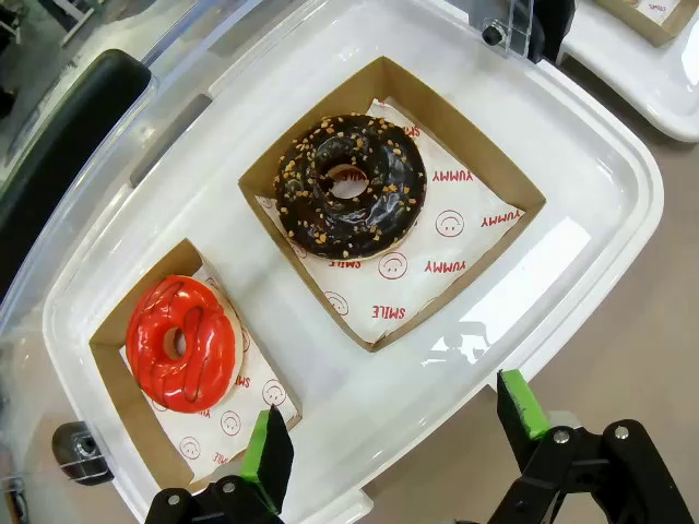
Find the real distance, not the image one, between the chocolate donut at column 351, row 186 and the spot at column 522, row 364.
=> The segment joining the chocolate donut at column 351, row 186 and the spot at column 522, row 364 has a length of 14.3 cm.
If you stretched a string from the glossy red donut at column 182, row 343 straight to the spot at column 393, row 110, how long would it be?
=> The spot at column 393, row 110 lies at a distance from the glossy red donut at column 182, row 343 of about 21.4 cm.
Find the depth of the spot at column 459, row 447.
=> The spot at column 459, row 447 appears at a camera distance of 22.5 cm.
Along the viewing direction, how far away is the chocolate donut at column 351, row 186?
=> Seen from the camera, the chocolate donut at column 351, row 186 lies at a depth of 23.4 cm.
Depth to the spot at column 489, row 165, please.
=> In camera coordinates, the spot at column 489, row 165 has a depth of 22.0 cm.
